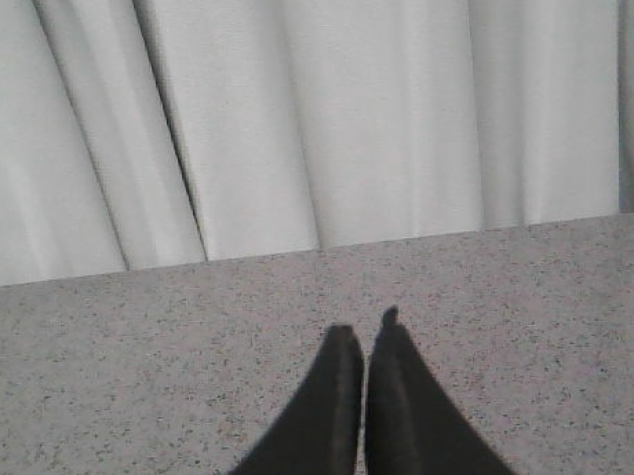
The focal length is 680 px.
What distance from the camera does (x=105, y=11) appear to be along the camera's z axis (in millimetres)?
529

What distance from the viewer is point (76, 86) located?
0.578 meters

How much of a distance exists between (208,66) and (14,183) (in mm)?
202

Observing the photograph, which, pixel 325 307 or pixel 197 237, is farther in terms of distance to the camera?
pixel 197 237

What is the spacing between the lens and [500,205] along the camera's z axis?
2.132 ft

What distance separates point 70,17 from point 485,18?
0.343 m

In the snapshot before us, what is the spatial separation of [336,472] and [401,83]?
0.531 m

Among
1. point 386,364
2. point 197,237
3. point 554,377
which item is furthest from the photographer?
point 197,237

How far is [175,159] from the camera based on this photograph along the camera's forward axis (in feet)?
1.969

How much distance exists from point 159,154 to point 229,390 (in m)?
0.213

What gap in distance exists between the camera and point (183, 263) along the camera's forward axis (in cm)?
64.8

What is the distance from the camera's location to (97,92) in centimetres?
57.6

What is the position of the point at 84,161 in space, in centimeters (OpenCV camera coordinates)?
(-19.9, -6.6, 60.2)

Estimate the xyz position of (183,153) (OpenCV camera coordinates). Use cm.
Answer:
(-11.5, -7.4, 59.7)

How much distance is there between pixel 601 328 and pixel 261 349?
0.256 meters

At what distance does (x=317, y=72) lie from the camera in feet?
1.967

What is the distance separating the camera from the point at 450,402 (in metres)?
0.088

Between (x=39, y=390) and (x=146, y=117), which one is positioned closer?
(x=39, y=390)

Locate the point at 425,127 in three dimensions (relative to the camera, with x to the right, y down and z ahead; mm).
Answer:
(94, -95, 578)

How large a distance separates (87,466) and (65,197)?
24.6 cm

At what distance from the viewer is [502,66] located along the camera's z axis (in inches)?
23.03

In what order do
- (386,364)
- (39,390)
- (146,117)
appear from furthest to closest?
1. (146,117)
2. (39,390)
3. (386,364)

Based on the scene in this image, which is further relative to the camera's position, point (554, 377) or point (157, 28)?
point (157, 28)
